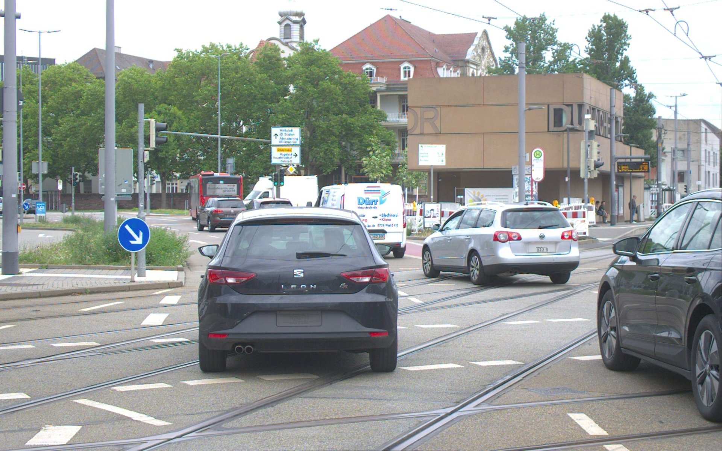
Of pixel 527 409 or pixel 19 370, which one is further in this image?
pixel 19 370

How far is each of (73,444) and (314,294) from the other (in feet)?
8.94

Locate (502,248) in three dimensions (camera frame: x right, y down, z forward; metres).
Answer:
(2.50, 0.49, 22.43)

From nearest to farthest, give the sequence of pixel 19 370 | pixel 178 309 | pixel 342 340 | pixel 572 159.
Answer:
pixel 342 340
pixel 19 370
pixel 178 309
pixel 572 159

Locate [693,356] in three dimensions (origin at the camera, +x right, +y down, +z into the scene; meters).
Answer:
(2.44, 0.98, 9.39)

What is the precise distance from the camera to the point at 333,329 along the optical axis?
33.8 ft

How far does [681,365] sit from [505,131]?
55596 millimetres

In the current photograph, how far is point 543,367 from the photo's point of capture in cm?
1168

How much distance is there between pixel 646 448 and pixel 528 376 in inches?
127

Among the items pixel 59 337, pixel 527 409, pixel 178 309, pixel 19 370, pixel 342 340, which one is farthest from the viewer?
pixel 178 309

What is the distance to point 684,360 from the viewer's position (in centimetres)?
945

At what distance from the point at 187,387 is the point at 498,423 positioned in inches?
110

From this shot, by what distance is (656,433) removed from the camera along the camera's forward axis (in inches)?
335

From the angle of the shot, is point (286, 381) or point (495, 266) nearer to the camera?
point (286, 381)

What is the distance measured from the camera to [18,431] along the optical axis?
27.8 feet

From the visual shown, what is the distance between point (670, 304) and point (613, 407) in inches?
43.6

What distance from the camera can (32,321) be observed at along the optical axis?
15.9m

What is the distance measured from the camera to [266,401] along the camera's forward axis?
32.0ft

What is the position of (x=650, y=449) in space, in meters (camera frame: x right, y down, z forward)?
(1.79, 1.39, 7.89)

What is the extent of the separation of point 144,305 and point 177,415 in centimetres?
929

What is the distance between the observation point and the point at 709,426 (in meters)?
8.70

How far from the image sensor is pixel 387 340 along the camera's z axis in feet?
34.0

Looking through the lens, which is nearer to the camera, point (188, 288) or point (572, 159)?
point (188, 288)
